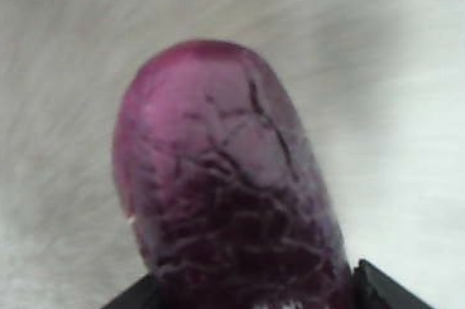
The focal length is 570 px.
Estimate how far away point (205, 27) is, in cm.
16.6
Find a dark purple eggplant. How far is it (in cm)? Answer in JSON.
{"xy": [230, 240], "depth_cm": 10.0}
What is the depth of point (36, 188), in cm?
15.9
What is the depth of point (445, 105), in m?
0.191
